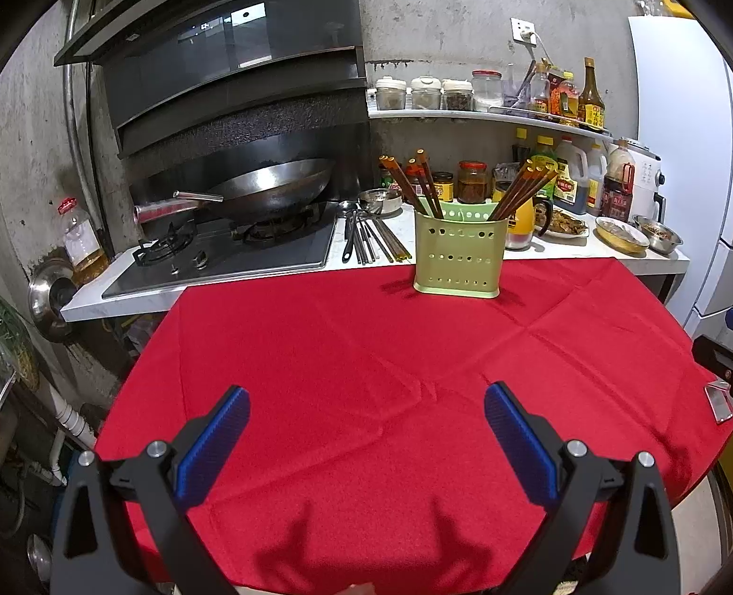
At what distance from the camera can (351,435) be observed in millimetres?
273

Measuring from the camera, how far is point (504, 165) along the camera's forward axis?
75.5cm

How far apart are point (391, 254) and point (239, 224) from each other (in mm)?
370

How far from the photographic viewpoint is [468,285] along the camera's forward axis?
437 mm

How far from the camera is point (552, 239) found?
0.604m

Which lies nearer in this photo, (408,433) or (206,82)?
(408,433)

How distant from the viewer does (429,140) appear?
78.5 centimetres

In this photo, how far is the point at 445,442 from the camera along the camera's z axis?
0.837 ft

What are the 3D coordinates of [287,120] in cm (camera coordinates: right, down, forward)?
(-23.6, -53.5, 73.6)

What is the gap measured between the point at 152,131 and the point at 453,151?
101.2 cm

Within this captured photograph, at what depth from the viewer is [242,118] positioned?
71.6 cm

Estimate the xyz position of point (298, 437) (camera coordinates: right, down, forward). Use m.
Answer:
(-0.071, 0.146, 0.272)

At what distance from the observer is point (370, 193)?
791 mm

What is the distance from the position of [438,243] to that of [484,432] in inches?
10.40

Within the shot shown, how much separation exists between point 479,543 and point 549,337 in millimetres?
289

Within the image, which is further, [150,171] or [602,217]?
[150,171]

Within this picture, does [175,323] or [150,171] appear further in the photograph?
[150,171]
